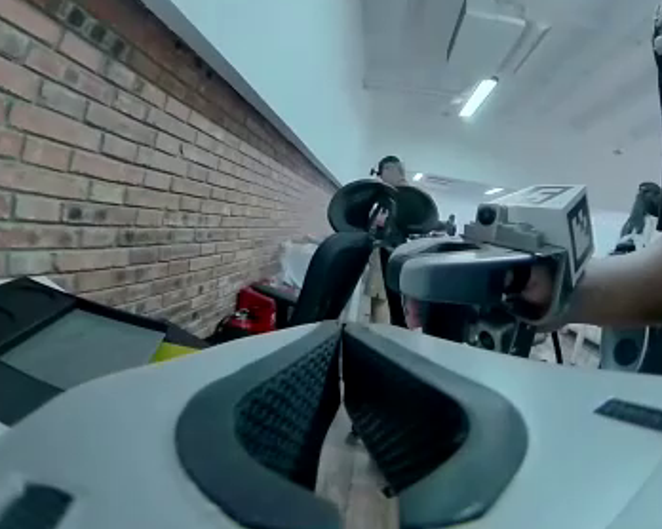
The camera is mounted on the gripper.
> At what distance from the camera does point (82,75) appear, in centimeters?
From the lens, point (82,75) is about 42.5 centimeters away.
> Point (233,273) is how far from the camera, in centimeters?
The camera is separated from point (233,273) by 148.1 centimeters.
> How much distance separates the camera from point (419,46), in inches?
The distance between the lens and point (419,46) is 99.8 inches.
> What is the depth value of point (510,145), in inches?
From the lens, point (510,145) is about 154.0 inches away.
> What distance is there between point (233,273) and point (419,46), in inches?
The actual distance between point (233,273) and point (419,46) is close to 121.5 inches.
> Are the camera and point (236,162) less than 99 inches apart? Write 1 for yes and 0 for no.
1
